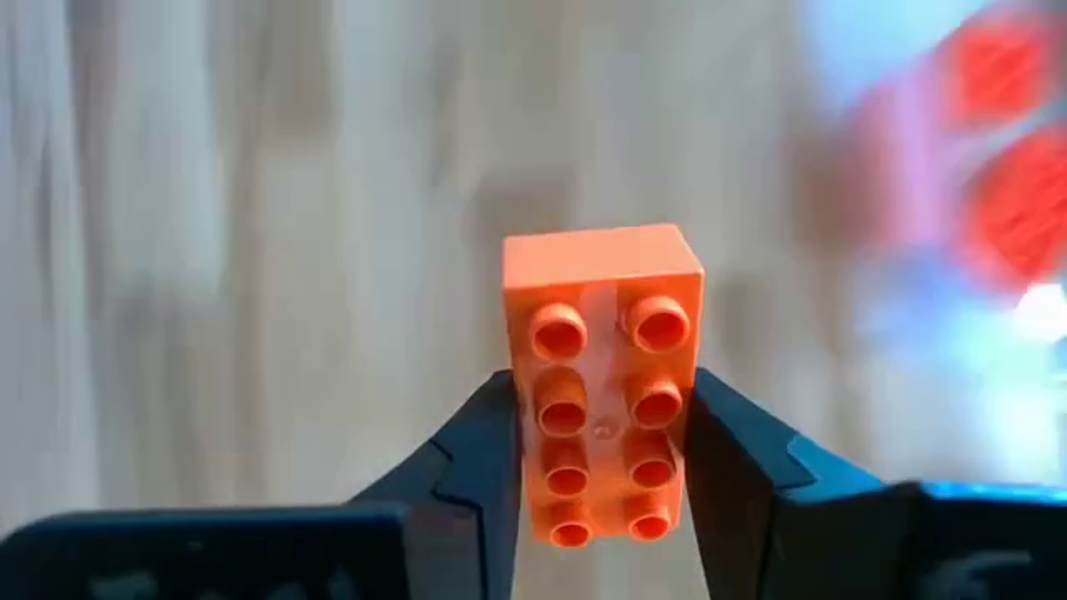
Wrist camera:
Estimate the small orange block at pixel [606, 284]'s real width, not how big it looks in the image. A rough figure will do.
3 cm

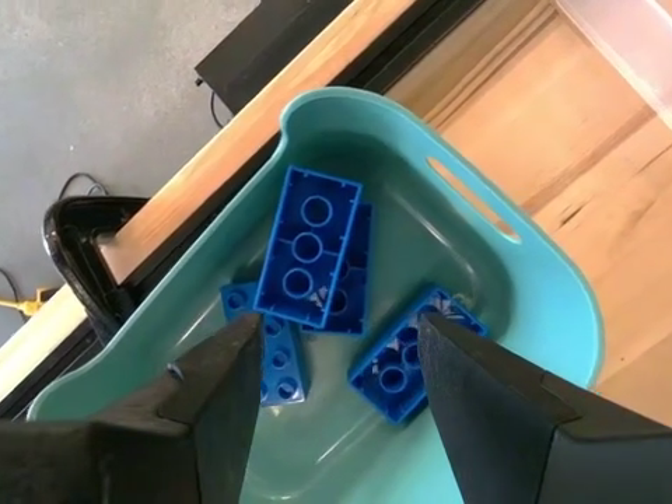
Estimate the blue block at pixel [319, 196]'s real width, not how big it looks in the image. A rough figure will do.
3 cm

